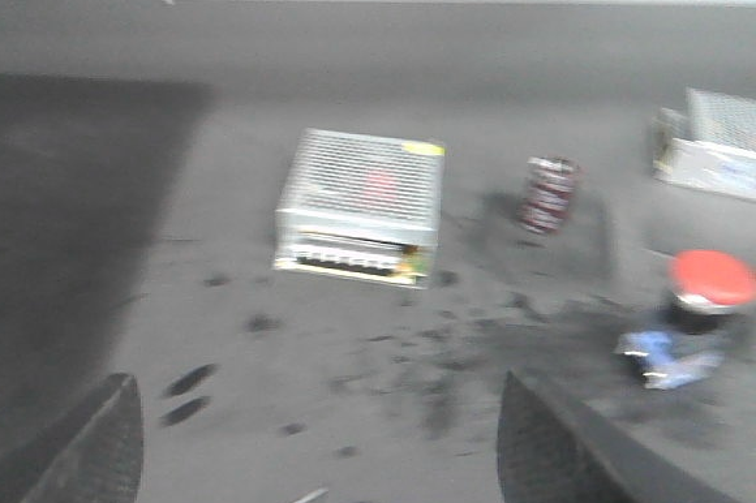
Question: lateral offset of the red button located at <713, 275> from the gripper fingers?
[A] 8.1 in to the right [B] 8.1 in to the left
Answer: [A]

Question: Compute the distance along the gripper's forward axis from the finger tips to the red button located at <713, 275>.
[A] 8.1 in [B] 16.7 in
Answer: [A]

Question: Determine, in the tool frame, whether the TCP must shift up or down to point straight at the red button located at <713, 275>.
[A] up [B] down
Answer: [B]

